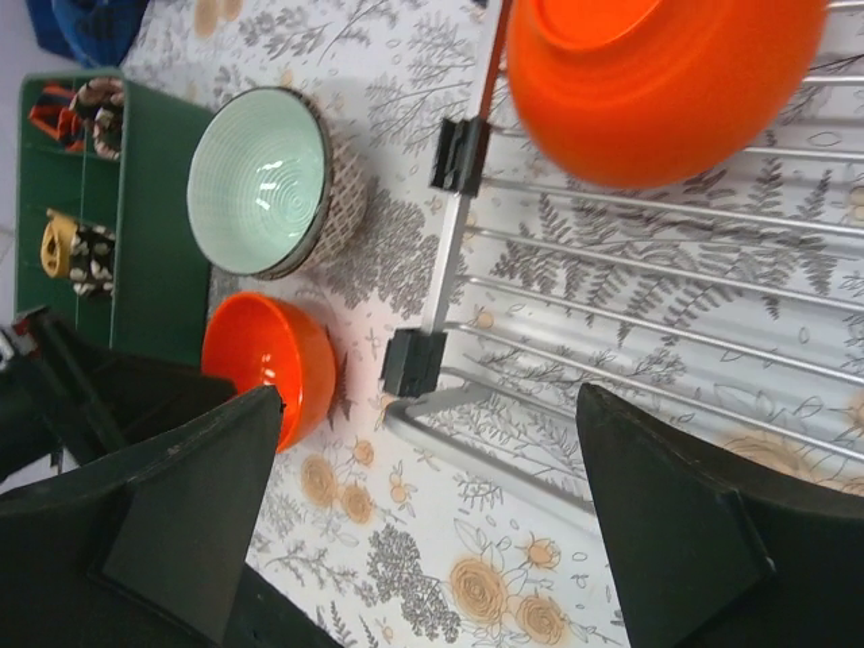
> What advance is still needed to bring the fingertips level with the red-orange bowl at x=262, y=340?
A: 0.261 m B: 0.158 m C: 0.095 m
B
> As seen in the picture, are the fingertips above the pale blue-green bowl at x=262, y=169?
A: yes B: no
B
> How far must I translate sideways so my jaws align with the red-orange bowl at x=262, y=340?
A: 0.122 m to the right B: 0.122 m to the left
B
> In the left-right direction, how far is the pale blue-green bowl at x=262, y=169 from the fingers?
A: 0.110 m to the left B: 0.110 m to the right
A
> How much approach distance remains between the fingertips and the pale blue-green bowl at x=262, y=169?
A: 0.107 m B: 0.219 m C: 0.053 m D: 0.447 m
B
